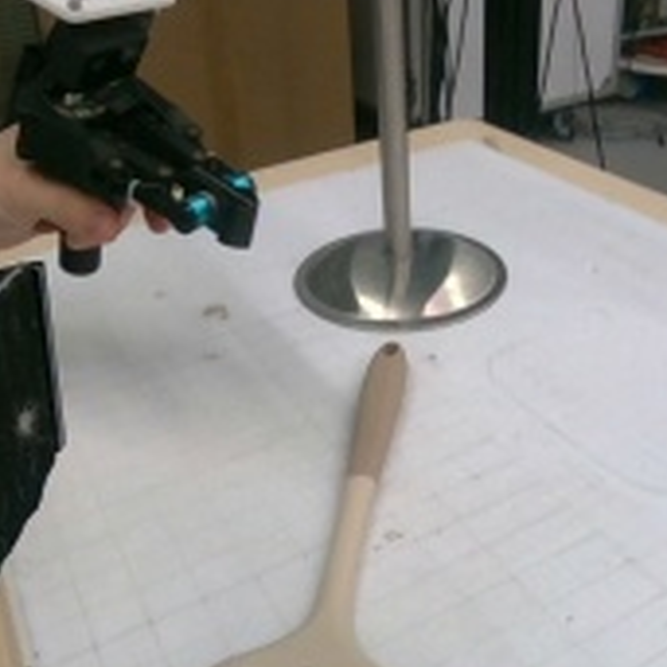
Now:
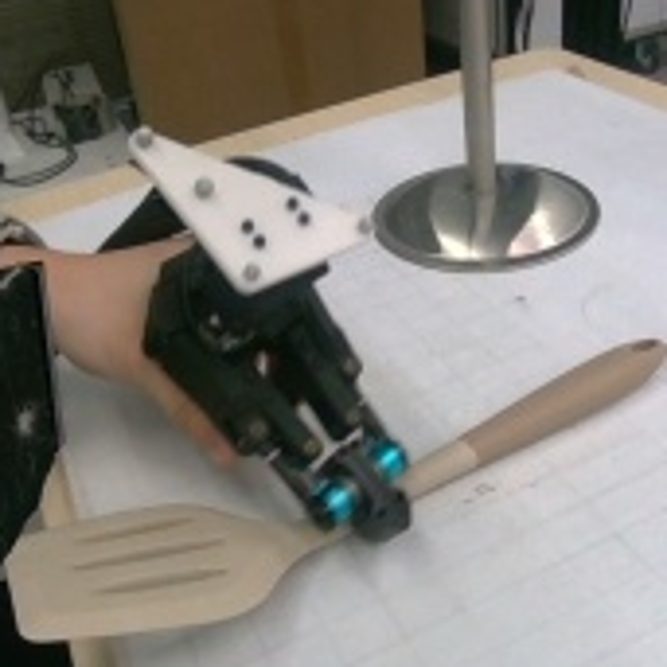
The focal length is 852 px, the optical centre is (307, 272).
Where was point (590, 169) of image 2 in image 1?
[500, 236]
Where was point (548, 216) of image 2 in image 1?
[460, 279]
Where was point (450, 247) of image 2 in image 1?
[368, 307]
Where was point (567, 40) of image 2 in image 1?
[487, 111]
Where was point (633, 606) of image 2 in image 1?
[527, 643]
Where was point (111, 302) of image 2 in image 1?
hidden
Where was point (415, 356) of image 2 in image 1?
[332, 411]
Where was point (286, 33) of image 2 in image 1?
[219, 93]
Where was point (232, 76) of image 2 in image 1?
hidden
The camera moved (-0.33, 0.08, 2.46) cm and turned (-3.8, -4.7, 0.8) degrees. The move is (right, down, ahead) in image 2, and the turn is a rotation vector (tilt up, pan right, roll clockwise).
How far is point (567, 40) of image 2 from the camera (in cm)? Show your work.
Match in image 1: (487, 111)
Lens distortion: small
With the camera's turn undone = (487, 111) rotated by (3.8, 4.7, -0.8) degrees = (562, 44)
Shift in x = 562 - 567 = -5 px, too small to triangulate
Depth ≈ 160.6 cm
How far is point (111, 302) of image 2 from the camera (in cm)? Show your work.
Match in image 1: hidden, so can't triangulate
Depth ≈ 37.0 cm
